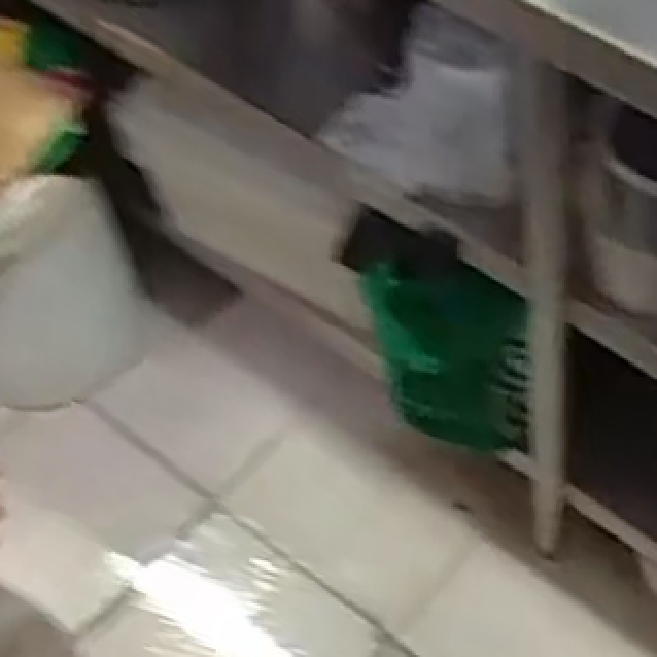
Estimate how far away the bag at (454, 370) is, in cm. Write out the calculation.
Edge pixels: (459, 262), (457, 446)
Actual size: about 19.5 cm
Size in pixels = sqrt((459 - 457)^2 + (446 - 262)^2) = 184 px
Focal length: about 1170 px
Distance from the camera = focal length * actual size / size in pixels = 1170 * 19.5 / 184 = 124.0 cm
